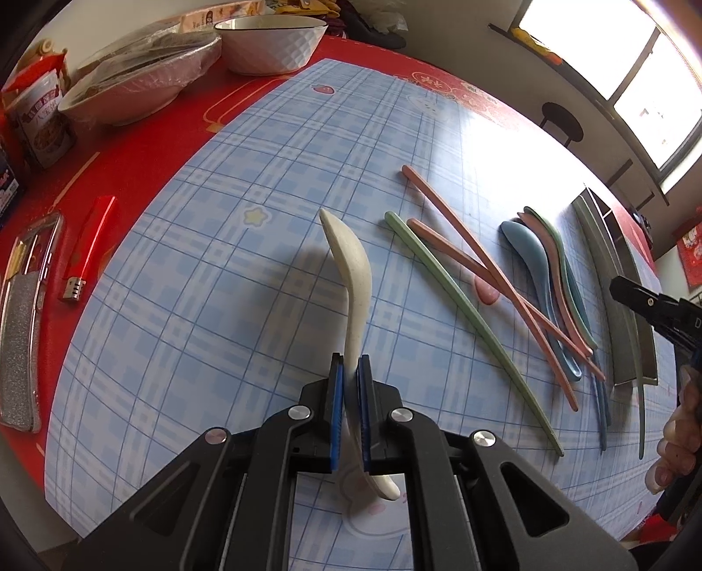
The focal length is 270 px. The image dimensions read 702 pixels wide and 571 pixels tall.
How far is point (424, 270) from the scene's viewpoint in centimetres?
16.5

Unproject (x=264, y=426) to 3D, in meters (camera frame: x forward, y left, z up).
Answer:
(0.072, 0.026, -0.041)

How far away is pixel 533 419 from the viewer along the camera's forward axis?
0.138 m

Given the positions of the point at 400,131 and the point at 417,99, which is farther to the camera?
the point at 417,99

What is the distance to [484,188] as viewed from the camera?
0.733 feet

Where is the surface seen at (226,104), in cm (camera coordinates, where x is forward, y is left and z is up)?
(20.5, 12.4, 19.1)

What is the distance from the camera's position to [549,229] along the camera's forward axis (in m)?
0.183

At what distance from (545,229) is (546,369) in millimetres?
118

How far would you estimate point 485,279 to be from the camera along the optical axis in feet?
0.545

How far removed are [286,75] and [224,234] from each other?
26.1 centimetres

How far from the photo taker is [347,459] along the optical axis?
0.366 ft

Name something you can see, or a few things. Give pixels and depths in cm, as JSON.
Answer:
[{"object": "white spoon", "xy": [351, 281], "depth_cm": 11.6}]

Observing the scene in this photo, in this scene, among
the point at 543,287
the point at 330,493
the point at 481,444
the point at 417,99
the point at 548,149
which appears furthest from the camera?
the point at 548,149

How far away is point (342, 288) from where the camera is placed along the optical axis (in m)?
0.148

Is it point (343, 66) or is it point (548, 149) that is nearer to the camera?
point (343, 66)

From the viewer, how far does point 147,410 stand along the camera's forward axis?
97 millimetres

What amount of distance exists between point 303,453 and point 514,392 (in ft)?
0.473

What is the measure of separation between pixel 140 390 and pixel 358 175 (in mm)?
198
